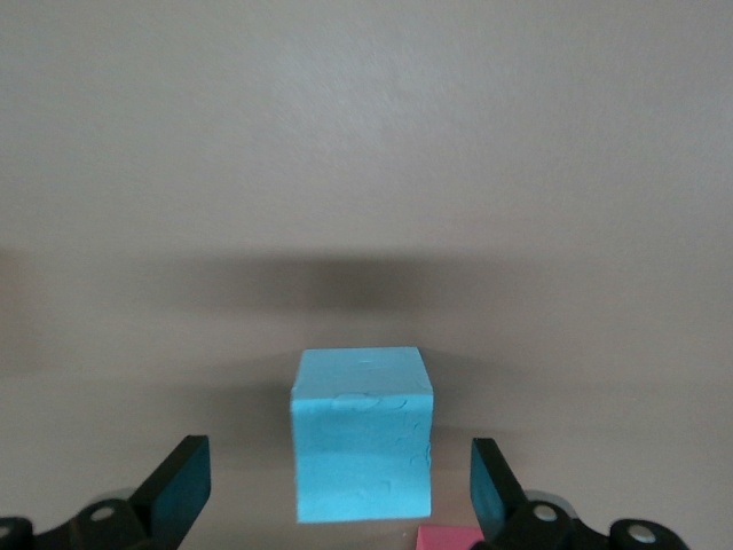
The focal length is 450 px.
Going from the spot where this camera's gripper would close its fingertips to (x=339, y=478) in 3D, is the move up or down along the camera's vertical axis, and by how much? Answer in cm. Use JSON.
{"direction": "down", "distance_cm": 2.2}

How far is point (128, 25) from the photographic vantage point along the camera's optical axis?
203 millimetres

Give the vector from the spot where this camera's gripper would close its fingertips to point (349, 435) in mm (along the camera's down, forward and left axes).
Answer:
(2, 19, -2)

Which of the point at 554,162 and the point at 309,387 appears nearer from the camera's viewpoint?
the point at 309,387

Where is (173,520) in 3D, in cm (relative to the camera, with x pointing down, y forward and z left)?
(6.7, 12.2, 5.5)

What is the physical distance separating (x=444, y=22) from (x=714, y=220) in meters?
0.175

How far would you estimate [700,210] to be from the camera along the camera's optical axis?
0.764 ft

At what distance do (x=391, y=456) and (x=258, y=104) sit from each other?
0.173 m

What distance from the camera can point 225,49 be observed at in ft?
0.680

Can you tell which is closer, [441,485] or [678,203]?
[678,203]

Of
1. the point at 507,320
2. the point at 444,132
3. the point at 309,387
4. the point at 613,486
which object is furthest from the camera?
the point at 613,486

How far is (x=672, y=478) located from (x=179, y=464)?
0.284 meters

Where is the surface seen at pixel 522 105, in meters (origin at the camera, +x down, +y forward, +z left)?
(-0.086, 0.218, -0.075)

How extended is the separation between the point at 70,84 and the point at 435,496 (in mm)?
290

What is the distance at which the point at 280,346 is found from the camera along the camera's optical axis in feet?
0.784

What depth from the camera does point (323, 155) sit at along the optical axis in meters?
0.219

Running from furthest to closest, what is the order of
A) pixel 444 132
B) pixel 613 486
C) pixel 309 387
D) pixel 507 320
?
pixel 613 486, pixel 507 320, pixel 444 132, pixel 309 387

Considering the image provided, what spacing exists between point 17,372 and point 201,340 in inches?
3.94

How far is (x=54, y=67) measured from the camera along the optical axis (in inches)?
8.09

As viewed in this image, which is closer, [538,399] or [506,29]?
[506,29]

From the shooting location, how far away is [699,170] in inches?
8.99

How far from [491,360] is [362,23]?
0.603ft

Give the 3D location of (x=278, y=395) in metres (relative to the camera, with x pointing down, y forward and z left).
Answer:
(0.064, 0.245, 0.050)

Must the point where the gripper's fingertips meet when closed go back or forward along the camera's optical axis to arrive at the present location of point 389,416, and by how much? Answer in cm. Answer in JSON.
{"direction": "forward", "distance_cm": 1.9}

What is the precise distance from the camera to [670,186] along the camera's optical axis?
0.229m

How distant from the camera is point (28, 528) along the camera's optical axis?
9.8cm

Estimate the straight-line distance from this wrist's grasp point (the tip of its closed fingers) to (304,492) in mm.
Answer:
41
